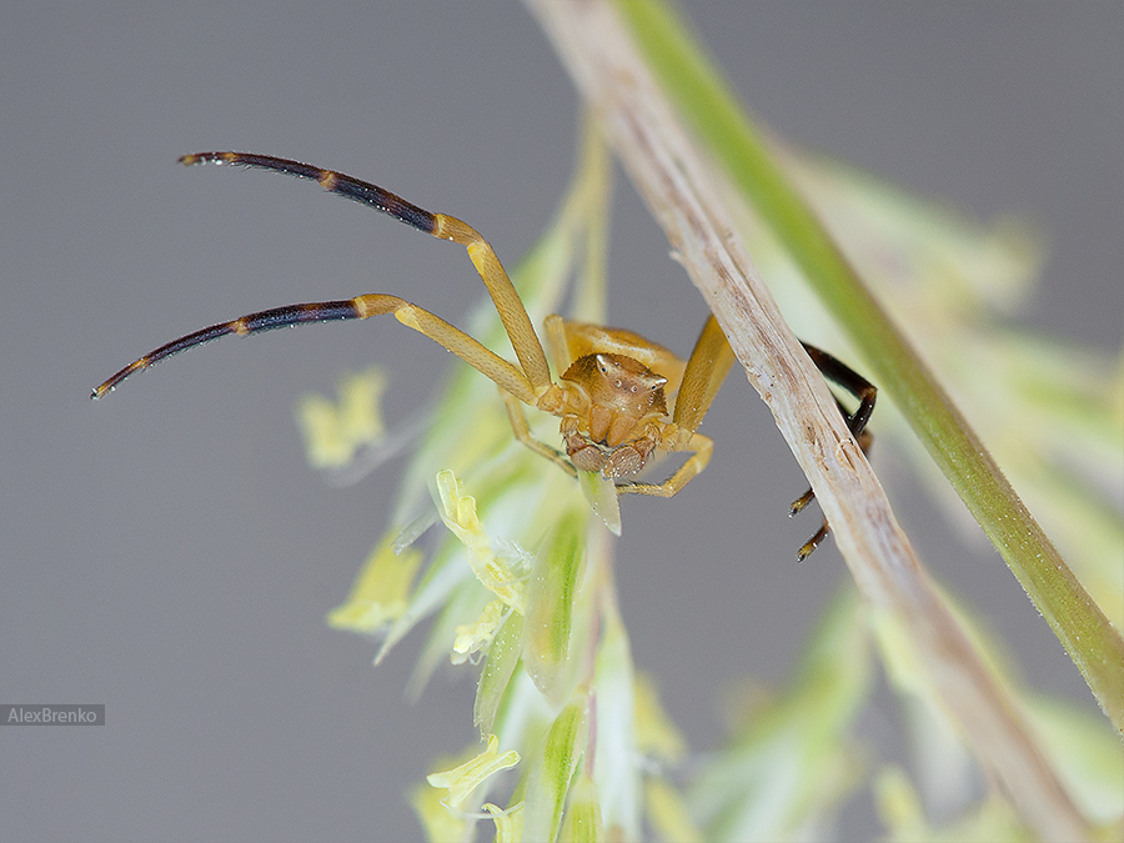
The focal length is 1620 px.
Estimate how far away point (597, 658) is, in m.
0.040
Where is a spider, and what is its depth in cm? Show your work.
Position in the image: (585, 359)
Opposite edges: (185, 159), (866, 446)
Size in the image = √((866 - 185)² + (446 - 159)²) = 739 px
Real size ≈ 1.7 cm
Distance from the camera = focal length × real size / size in the image = 1620 × 1.7 / 739 = 3.7 cm
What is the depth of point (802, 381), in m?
0.036
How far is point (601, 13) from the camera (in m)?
0.045
